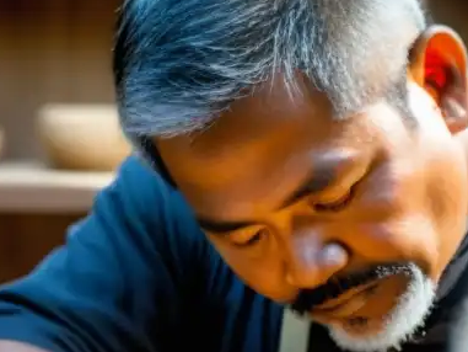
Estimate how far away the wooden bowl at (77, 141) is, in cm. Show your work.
Opposite edges: (38, 137), (124, 137)
Real size ≈ 17.8 cm
Size in pixels = 124 - 38 = 86 px
Focal length ≈ 1750 px
Depth = focal length * real size / size in pixels = 1750 * 17.8 / 86 = 362.2 cm
